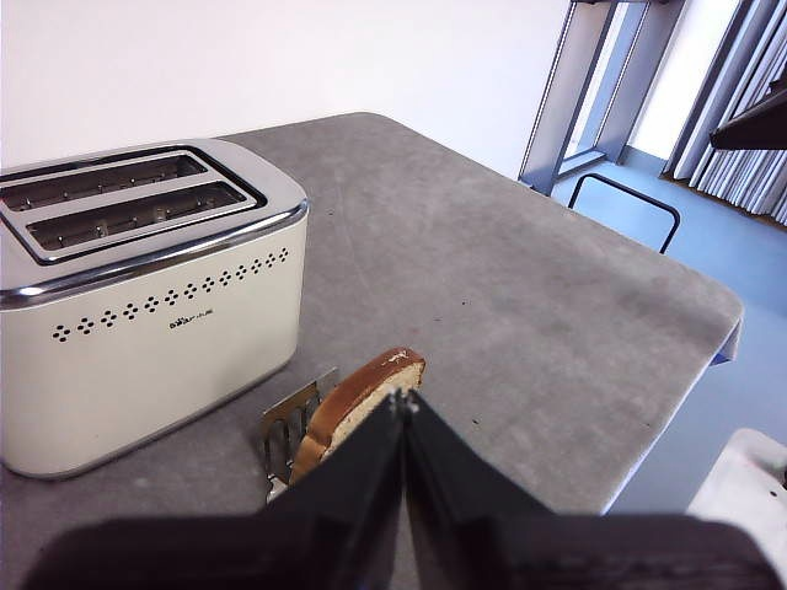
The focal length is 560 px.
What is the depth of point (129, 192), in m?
0.399
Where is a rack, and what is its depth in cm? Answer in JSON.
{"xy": [290, 423], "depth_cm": 47.8}
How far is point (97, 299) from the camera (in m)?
0.329
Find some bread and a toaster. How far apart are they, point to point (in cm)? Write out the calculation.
Bread: at (363, 393), depth ≈ 34.1 cm
Toaster: at (149, 331), depth ≈ 36.9 cm
Offset across the image ≈ 14.7 cm
Depth offset = 36.9 - 34.1 = 2.8 cm
Distance = sqrt(offset across the image^2 + depth offset^2) = sqrt(14.7^2 + 2.8^2) = 15.0 cm
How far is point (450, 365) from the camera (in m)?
0.584
